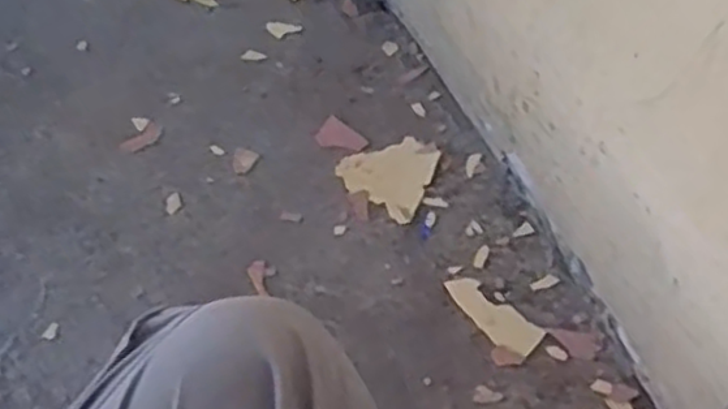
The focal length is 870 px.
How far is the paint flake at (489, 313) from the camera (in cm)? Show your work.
Endpoints: (444, 283), (535, 349)
Actual size: about 9.3 cm
Size in the image = sqrt((535 - 444)^2 + (349 - 283)^2) = 112 px
Distance from the camera = focal length * actual size / size in the image = 870 * 9.3 / 112 = 72.2 cm
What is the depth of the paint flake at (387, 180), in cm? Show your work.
Endpoints: (342, 158), (422, 201)
Actual size: about 8.3 cm
Size in the image = sqrt((422 - 342)^2 + (201 - 158)^2) = 91 px
Distance from the camera = focal length * actual size / size in the image = 870 * 8.3 / 91 = 79.4 cm
